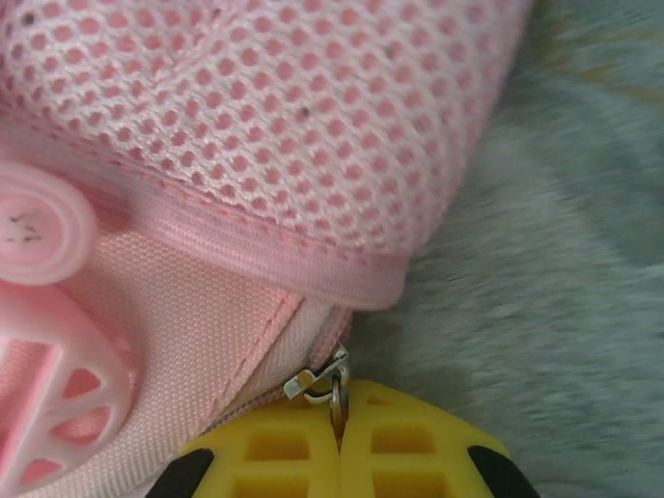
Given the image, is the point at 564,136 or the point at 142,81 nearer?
the point at 142,81

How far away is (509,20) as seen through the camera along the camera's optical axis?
6.4cm

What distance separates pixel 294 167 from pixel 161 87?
0.078 feet

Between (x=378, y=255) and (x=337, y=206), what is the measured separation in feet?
0.038

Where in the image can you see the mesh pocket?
(259,113)

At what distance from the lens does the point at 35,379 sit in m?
0.062

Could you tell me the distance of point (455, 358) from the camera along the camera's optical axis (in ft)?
0.305

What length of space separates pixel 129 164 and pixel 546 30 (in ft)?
0.311

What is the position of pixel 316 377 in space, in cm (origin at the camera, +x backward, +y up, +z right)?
(-7.6, -2.4, -0.3)

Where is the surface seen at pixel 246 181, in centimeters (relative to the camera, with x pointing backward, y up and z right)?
(-6.5, 1.1, -1.4)

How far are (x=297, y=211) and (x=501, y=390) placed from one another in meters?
0.062

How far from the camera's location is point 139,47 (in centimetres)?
6.1

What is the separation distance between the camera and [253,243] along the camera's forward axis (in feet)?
0.217

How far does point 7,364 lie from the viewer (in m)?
0.061

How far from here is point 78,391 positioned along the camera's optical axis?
0.065m

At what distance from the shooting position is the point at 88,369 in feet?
0.211

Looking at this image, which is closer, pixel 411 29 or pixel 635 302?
pixel 411 29
